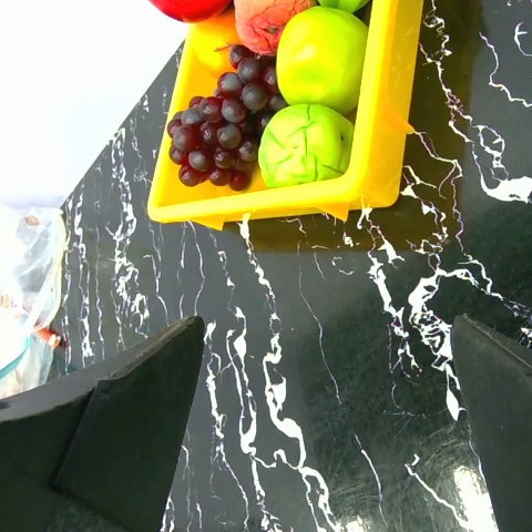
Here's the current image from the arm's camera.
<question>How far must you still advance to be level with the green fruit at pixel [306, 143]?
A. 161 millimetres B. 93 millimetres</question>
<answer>A</answer>
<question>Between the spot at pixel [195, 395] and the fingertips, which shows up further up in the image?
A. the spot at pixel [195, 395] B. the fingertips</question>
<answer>B</answer>
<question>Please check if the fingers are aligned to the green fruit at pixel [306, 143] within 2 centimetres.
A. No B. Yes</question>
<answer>A</answer>
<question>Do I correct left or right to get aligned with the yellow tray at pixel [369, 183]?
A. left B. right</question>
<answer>B</answer>
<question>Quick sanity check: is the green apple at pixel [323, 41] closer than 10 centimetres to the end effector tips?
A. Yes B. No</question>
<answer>B</answer>
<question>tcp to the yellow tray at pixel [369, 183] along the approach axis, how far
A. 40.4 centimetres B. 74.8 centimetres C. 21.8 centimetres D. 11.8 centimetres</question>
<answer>D</answer>
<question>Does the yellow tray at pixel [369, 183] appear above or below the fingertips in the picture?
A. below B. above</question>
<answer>B</answer>
